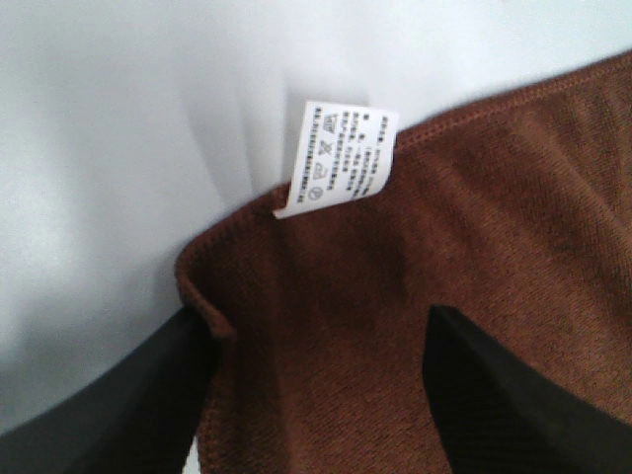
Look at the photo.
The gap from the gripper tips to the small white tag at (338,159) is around 4.6 centimeters.
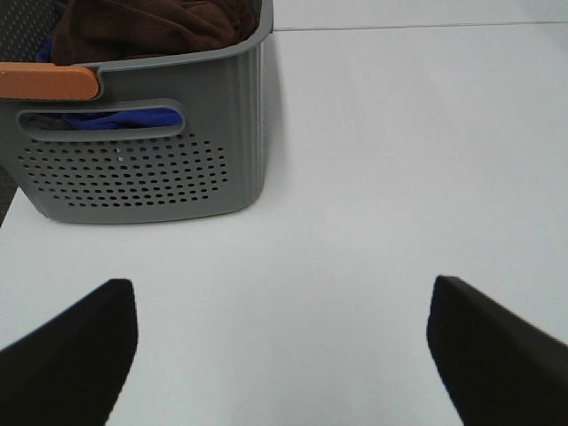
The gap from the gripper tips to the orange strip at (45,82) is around 25.8 centimeters.
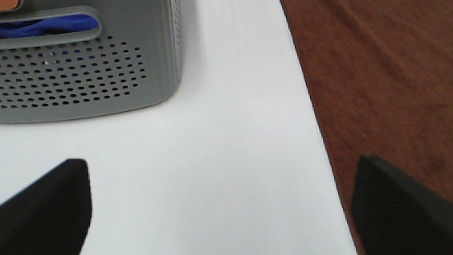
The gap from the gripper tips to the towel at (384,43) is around 45.0 centimeters.
